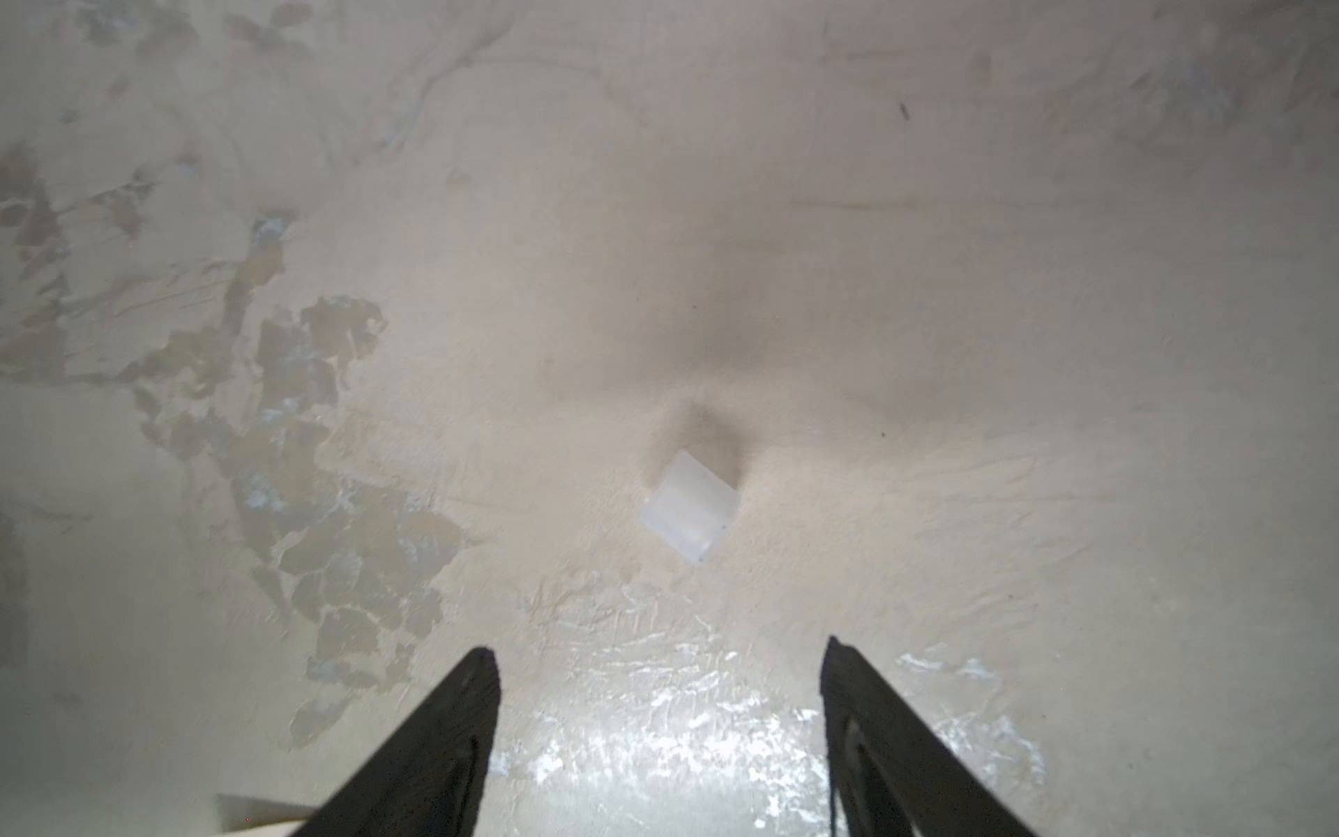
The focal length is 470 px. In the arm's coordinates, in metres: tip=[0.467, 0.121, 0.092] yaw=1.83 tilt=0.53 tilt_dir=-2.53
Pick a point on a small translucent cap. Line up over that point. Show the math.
Small translucent cap: pixel (688, 503)
Spot straight below the gripper: (697, 573)
Error right in the image ~ -0.002 m
Error up in the image ~ 0.022 m
Image right, in the arm's axes = (cos(yaw), sin(yaw)) = (cos(1.83), sin(1.83)) = (-0.256, 0.967)
Image up, in the arm's axes = (-sin(yaw), cos(yaw)) = (-0.967, -0.256)
Move = error right * image right + error up * image up = -0.002 * (-0.256, 0.967) + 0.022 * (-0.967, -0.256) = (-0.021, -0.008) m
Target = tip + move = (0.467, 0.121) + (-0.021, -0.008) = (0.446, 0.113) m
Distance to move = sqrt((-0.021)**2 + (-0.008)**2) = 0.022 m
Lined up to begin with (within 0.02 m)? 0.022 >= 0.02, so no
